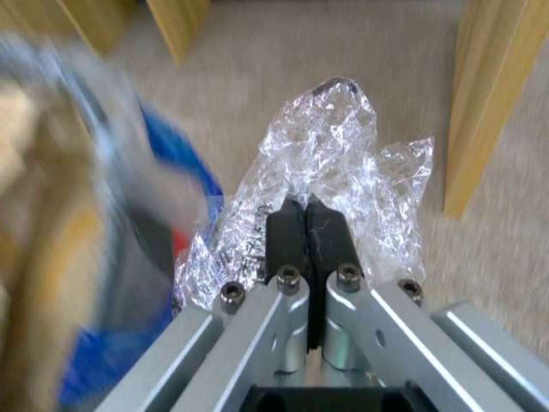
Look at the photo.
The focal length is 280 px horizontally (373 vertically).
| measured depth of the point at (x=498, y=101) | 30.2 cm |
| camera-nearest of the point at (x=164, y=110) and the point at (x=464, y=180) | The point at (x=464, y=180) |
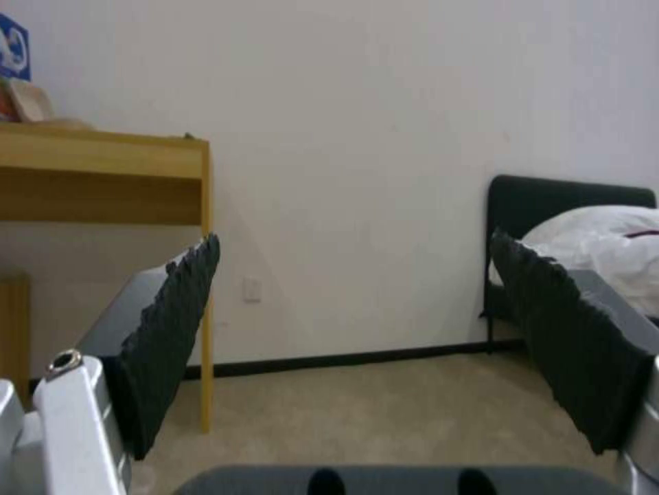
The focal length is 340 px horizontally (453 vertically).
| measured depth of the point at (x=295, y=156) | 169.2 cm |
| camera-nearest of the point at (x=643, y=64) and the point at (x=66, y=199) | The point at (x=66, y=199) |
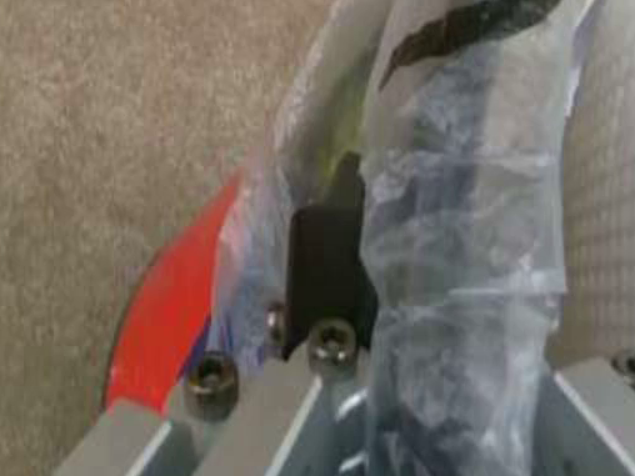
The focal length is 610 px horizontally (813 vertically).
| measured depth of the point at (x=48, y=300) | 37.9 cm |
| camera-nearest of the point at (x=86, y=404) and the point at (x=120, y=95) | The point at (x=86, y=404) |
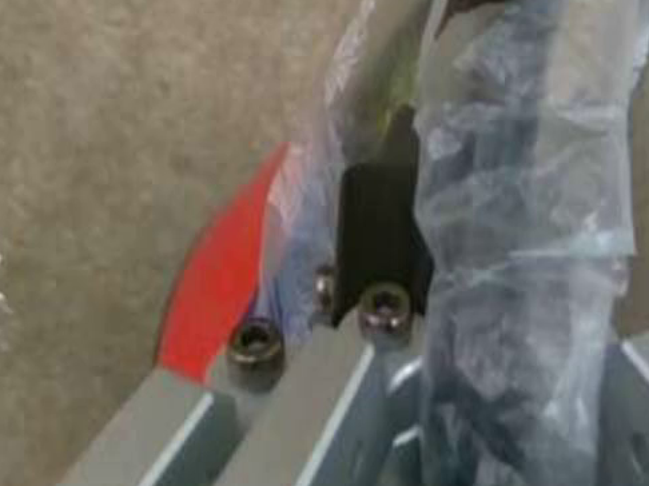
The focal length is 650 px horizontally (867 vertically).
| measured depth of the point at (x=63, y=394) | 38.0 cm |
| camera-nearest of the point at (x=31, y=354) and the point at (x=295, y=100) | The point at (x=31, y=354) |
